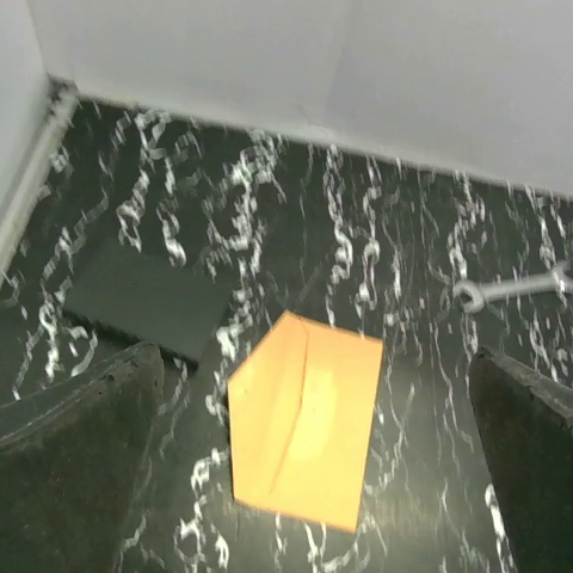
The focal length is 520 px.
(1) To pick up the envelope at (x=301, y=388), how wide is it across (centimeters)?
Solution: 16
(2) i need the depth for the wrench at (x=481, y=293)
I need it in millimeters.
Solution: 715
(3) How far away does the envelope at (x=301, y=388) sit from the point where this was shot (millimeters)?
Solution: 584
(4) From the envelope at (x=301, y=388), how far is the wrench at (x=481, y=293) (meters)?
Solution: 0.30
